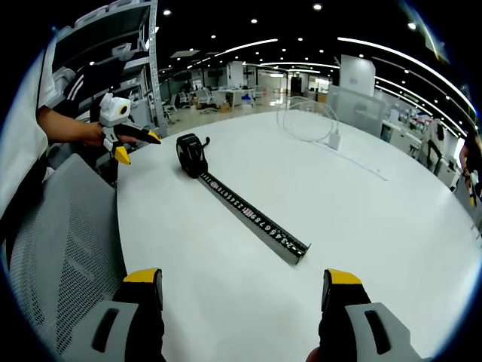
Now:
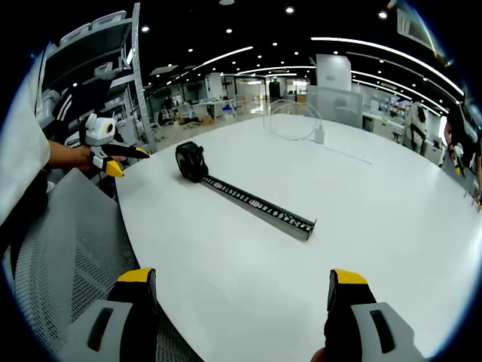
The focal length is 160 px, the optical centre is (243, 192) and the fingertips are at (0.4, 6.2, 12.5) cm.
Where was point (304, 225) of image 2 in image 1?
[296, 248]
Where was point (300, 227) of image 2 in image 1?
[291, 249]
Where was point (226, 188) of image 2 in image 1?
[222, 190]
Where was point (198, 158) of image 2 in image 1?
[197, 153]
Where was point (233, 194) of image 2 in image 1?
[227, 198]
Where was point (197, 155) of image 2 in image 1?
[197, 150]
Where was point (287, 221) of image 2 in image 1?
[278, 239]
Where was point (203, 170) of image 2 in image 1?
[203, 165]
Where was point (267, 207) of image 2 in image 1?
[261, 218]
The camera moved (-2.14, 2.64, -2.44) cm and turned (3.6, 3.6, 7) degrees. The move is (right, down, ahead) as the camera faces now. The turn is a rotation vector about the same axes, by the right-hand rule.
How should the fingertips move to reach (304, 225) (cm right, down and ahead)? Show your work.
Match in image 1: (296, 248)
Lens distortion: small
With the camera's turn undone = (296, 248) rotated by (-3.6, -3.6, -7) degrees = (293, 252)
Shift in y = 252 - 225 = 27 px
Pixels from centre = 252 - 192 = 60 px
Depth = (focal length * move down - pixels from centre * move ahead) / shift = (160 * 2.64 - 60 * (-2.44)) / 27 = (422.4 - (-146.4)) / 27 = 568.8 / 27 = 21.1 cm
Right of the camera: about 8.7 cm
Down from the camera: about 4.7 cm
From the fingertips = (right, down, depth) - fingertips = (8.7, 4.7, 21.1) - (0.4, 6.2, 12.5) = (8.3, -1.5, 8.6) cm
Between the fingers? no
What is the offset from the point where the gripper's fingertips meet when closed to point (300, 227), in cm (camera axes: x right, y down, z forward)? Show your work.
Match in image 1: (291, 249)
Lens distortion: small
With the camera's turn undone = (291, 249) rotated by (-3.6, -3.6, -7) degrees = (288, 254)
Shift in y = 254 - 227 = 27 px
Pixels from centre = 254 - 192 = 62 px
Depth = (focal length * move down - pixels from centre * move ahead) / shift = (160 * 2.64 - 62 * (-2.44)) / 27 = (422.4 - (-151.28)) / 27 = 573.68 / 27 = 21.2 cm
Right of the camera: about 8.1 cm
Down from the camera: about 5.0 cm
From the fingertips = (right, down, depth) - fingertips = (8.1, 5.0, 21.2) - (0.4, 6.2, 12.5) = (7.7, -1.2, 8.7) cm
Between the fingers? no
